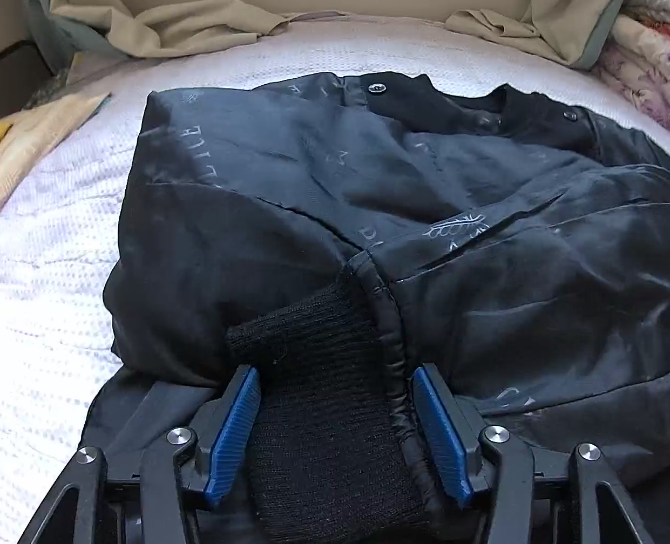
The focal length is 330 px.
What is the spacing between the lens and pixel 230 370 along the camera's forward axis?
0.11 m

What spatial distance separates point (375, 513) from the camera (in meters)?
0.08

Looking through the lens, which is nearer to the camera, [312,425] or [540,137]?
[312,425]

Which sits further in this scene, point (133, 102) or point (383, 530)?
point (133, 102)

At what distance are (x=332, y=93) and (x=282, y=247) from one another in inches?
7.18

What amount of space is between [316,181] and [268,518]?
0.13 metres

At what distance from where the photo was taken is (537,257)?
0.10 meters

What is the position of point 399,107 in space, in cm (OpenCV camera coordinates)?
(4.9, -12.5, 22.8)

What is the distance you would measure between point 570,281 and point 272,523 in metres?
0.12

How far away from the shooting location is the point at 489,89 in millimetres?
332

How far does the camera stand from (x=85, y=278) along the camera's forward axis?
19.1 cm

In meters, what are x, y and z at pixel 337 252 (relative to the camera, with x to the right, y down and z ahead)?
(0.001, -0.007, 0.115)

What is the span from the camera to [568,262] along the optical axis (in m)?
0.10

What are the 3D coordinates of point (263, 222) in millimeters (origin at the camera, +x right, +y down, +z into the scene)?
(-26, -18, 119)

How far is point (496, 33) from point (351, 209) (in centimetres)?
69.6

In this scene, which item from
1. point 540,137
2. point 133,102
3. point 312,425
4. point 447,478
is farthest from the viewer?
point 133,102

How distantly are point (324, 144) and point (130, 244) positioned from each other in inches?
4.17

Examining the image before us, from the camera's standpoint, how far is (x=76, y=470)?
0.05 metres

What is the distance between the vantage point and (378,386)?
0.10 metres

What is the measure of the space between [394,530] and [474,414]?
1.74 inches

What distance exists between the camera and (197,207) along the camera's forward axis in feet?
0.40

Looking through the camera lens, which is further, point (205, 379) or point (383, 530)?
point (205, 379)

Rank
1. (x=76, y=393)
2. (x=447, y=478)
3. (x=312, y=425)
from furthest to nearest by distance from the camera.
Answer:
1. (x=76, y=393)
2. (x=312, y=425)
3. (x=447, y=478)
